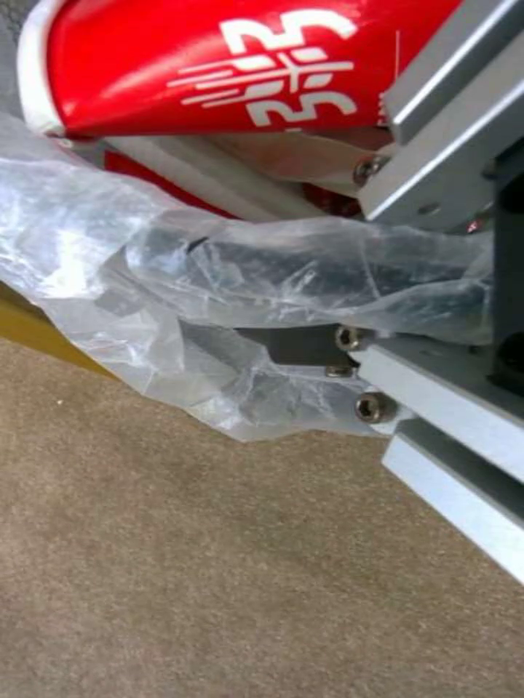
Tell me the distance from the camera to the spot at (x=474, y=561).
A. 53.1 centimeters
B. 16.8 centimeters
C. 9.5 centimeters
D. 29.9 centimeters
D.

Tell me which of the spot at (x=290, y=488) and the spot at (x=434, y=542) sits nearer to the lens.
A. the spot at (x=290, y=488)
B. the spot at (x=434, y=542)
B.

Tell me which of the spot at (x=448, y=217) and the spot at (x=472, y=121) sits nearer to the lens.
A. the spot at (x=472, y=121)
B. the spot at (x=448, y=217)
A.

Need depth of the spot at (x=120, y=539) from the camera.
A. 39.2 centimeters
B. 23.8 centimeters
A.

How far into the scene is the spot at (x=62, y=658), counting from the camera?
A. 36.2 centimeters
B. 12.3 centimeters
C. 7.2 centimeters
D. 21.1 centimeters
A.

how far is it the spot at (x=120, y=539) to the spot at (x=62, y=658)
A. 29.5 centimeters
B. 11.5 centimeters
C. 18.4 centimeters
B.

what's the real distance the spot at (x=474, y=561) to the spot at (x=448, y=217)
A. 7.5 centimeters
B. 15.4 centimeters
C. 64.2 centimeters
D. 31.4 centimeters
D.

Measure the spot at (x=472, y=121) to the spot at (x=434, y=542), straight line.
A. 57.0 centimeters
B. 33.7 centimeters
B.

